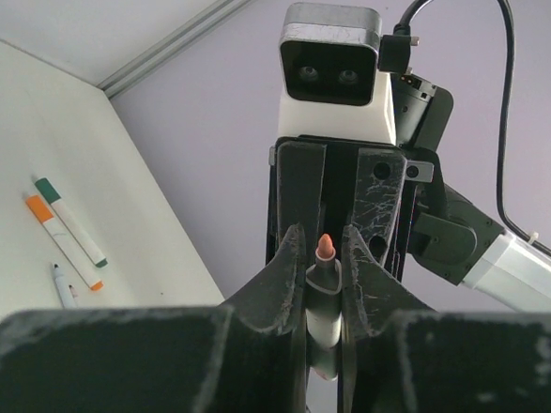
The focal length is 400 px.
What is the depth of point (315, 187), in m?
0.176
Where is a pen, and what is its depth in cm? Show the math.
Pixel: (55, 230)
Endpoints: (31, 196), (100, 288)
Size in pixels = sqrt((100 - 31)**2 + (288 - 196)**2) = 115 px
True size ~ 12.3 cm
Distance from the camera = focal length * true size / size in pixels = 400 * 12.3 / 115 = 42.8 cm
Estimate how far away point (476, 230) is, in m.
0.288
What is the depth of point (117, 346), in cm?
3.3
